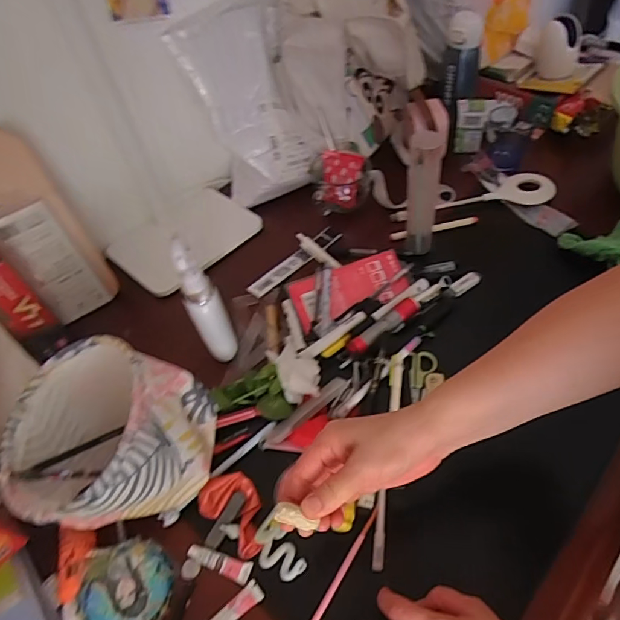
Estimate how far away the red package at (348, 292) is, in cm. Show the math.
Endpoints: (295, 310), (401, 265)
Physical size ≈ 16.4 cm
Size in the image = √((401 − 295)² + (310 − 265)²) = 115 px
Focal length ≈ 460 px
Depth = focal length × physical size / size in the image = 460 × 16.4 / 115 = 65.6 cm
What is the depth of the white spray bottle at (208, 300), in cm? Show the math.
Endpoints: (173, 236), (229, 361)
Physical size ≈ 16.4 cm
Size in the image = √((229 − 173)² + (361 − 236)²) = 137 px
Depth = focal length × physical size / size in the image = 460 × 16.4 / 137 = 55.1 cm
